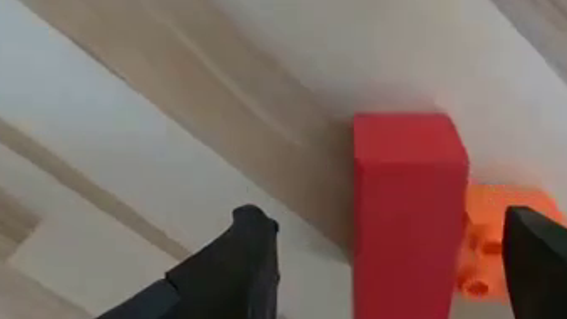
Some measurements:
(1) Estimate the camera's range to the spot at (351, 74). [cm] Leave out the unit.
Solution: 15.7
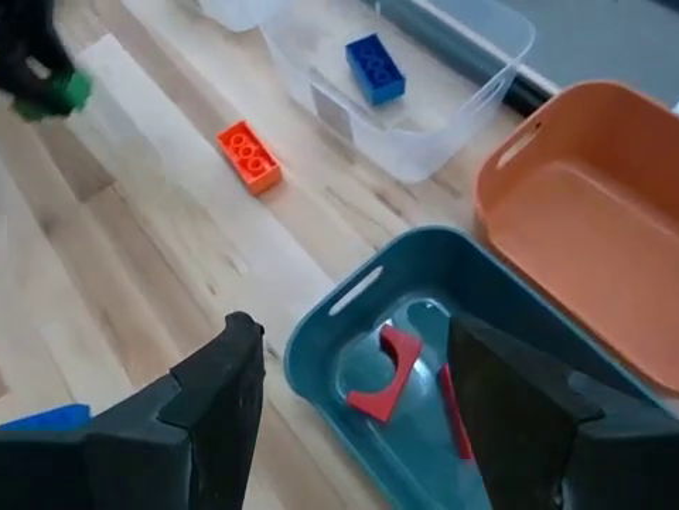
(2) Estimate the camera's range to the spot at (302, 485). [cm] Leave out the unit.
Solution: 31.7
